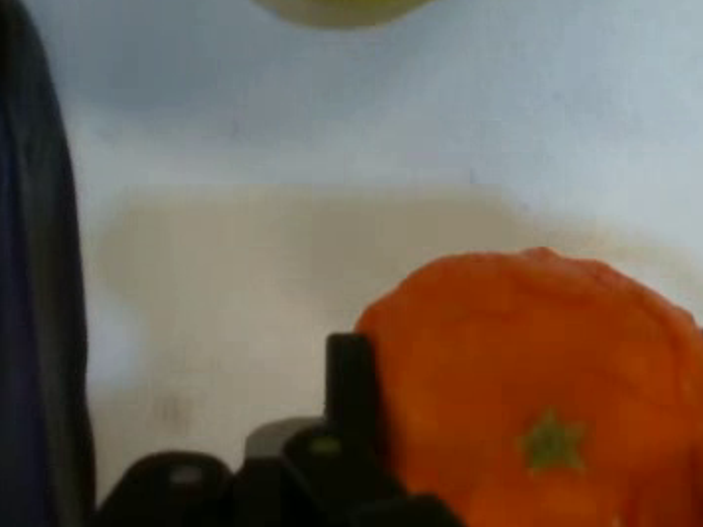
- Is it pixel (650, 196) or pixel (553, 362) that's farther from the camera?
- Pixel (650, 196)
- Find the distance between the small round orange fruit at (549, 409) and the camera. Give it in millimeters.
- 154mm
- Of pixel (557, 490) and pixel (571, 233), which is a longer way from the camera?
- Pixel (571, 233)
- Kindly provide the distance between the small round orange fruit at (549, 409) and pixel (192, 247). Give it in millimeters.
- 138mm
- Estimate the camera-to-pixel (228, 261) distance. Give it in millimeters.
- 275mm
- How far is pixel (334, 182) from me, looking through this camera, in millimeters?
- 272mm
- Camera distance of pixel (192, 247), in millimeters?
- 276mm
